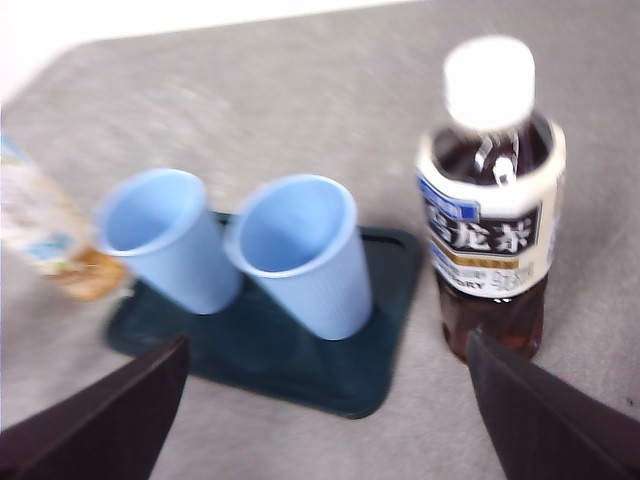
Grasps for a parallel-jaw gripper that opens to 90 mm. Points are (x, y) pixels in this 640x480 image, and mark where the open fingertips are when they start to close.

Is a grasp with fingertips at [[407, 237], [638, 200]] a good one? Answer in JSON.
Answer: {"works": false, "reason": "misses"}

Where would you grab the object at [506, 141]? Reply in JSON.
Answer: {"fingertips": [[398, 154], [595, 118]]}

